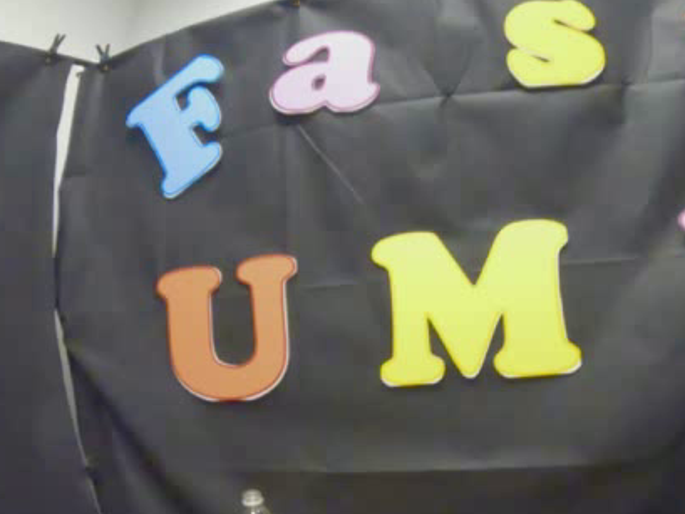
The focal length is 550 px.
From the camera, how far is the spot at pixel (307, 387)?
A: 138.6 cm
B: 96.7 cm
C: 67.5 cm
B
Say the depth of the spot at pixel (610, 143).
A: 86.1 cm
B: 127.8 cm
A
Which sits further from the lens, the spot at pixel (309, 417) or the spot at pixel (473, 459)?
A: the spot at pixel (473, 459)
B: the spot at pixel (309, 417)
B
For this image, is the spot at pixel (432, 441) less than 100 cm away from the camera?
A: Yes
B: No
A
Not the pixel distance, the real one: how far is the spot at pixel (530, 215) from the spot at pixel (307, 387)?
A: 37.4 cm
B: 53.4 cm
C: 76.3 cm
B
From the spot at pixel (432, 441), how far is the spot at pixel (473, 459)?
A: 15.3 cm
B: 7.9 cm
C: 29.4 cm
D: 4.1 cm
B
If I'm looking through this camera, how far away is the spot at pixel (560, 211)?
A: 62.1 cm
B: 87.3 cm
B
